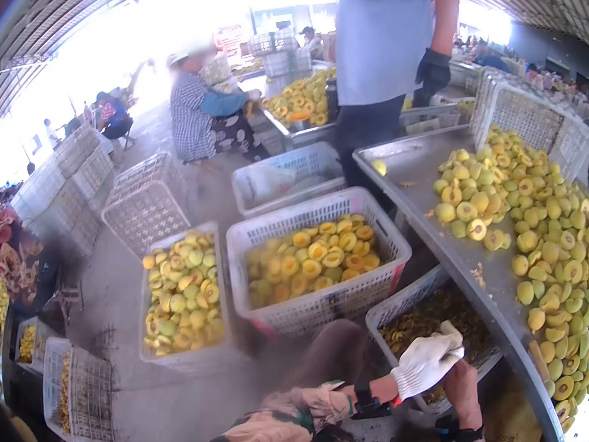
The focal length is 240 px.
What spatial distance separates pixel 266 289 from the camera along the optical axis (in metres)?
0.752

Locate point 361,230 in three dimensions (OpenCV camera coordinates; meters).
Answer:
(0.243, 0.034, 0.839)

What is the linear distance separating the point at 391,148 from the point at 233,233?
631 mm

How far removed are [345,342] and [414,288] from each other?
29.0cm

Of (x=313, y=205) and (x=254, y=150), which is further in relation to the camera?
(x=254, y=150)

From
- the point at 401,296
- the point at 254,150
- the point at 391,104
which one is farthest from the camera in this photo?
the point at 254,150

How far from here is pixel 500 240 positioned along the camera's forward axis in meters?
0.431

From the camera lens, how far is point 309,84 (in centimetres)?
110.3

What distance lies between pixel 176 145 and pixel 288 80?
4.852 feet

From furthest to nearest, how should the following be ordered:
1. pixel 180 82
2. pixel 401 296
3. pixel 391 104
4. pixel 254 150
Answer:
pixel 254 150, pixel 180 82, pixel 391 104, pixel 401 296

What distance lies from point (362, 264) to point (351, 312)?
0.193 meters

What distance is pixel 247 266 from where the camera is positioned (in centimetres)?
83.7

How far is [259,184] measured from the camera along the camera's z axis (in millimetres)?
1096

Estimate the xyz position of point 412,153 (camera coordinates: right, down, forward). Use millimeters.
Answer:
(421, -243, 755)

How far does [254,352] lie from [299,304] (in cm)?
29.3

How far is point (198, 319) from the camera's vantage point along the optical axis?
603mm

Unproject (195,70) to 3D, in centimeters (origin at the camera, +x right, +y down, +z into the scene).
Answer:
(-53.8, -79.0, 99.5)

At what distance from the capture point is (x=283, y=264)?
0.748 meters

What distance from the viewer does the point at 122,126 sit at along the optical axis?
2148mm

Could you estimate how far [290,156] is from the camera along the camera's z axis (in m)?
1.143

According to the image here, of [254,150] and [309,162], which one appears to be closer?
[309,162]

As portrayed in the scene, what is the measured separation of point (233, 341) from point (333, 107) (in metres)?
0.985
